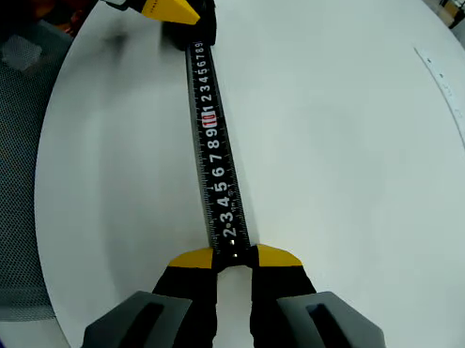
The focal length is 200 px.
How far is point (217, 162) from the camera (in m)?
0.12
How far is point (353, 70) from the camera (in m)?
0.17
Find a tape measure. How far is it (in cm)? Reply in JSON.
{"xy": [220, 192], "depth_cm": 11.7}
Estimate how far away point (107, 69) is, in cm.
18.3
